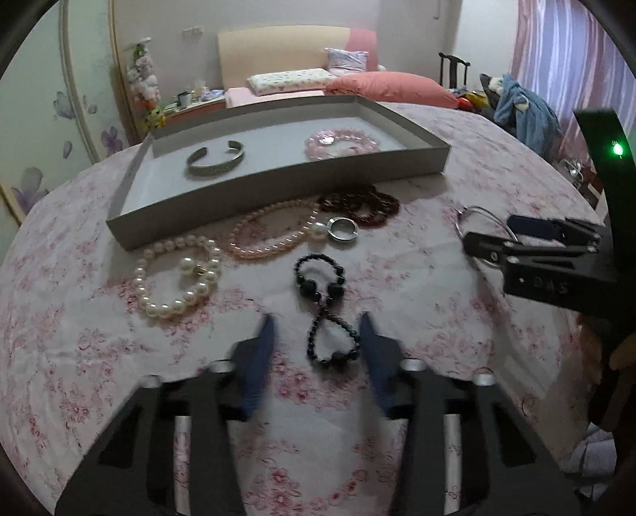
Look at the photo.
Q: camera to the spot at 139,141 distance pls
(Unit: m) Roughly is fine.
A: 1.55
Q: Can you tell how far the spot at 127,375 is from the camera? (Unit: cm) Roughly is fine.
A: 10
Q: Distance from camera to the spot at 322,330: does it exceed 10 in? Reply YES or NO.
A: NO.
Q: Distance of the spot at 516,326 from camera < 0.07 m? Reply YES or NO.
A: NO.
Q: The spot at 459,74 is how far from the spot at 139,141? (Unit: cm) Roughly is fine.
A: 326
